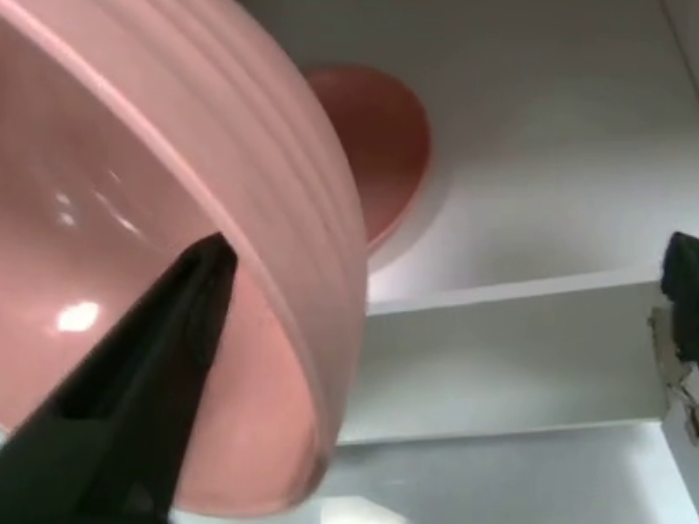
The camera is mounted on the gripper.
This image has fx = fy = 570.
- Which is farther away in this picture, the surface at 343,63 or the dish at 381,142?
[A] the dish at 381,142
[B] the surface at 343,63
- [B] the surface at 343,63
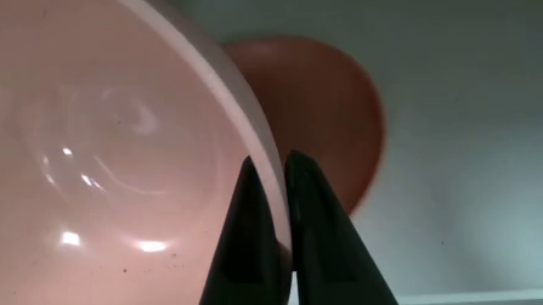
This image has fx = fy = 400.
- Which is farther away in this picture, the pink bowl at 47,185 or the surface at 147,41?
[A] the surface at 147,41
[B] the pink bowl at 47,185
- [B] the pink bowl at 47,185
